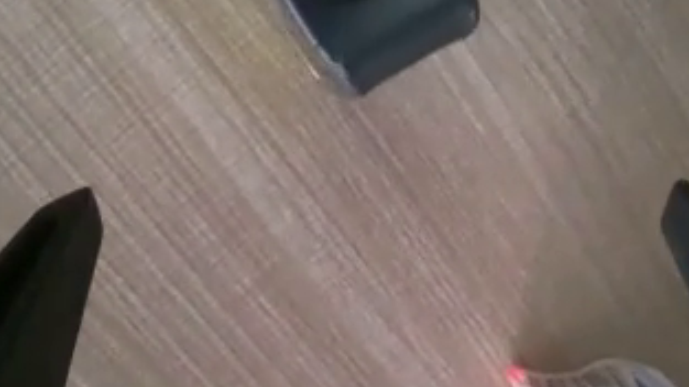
Find the depth of the spot at (197, 62).
~9.1 in

Could you work out the distance between the spot at (197, 62) and the spot at (421, 168)?
~3.2 in

How far from the camera would you say the spot at (111, 273) is?
~9.4 in

Range to the spot at (421, 168)?
~9.5 in

Tell me the distance from the viewpoint to the spot at (602, 111).
~9.6 in

Estimate the camera's range to the spot at (126, 207).
~9.3 in

Measure the spot at (126, 207) to the spot at (111, 273), straight line.
~0.9 in

Depth estimate for the spot at (498, 111), please.
~9.5 in

